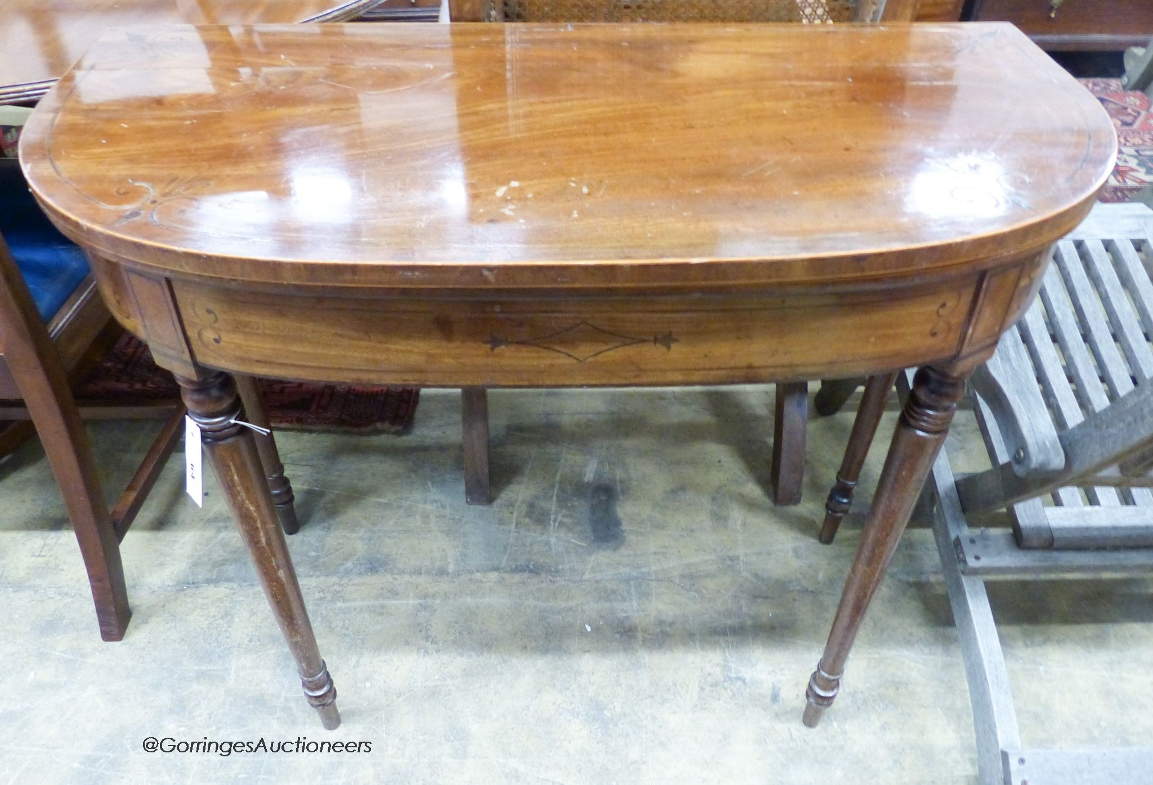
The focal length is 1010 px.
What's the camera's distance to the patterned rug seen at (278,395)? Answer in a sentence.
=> It's roughly 157.4 centimeters from the lens.
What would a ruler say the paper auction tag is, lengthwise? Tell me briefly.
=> around 8.8 centimeters
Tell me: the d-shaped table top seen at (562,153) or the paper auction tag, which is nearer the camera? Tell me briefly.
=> Closer: the d-shaped table top
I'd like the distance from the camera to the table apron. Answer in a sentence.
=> I'd estimate 77.0 centimeters.
